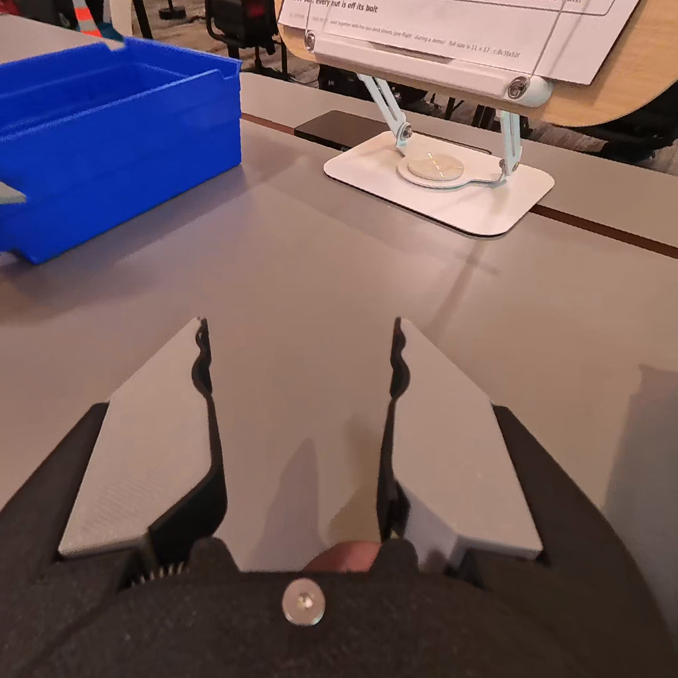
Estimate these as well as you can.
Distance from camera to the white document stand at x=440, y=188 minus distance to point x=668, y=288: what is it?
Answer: around 8.8 cm
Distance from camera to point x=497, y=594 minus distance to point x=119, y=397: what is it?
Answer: around -3.0 cm
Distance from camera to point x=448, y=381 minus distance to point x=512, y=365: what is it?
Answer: around -16.4 cm
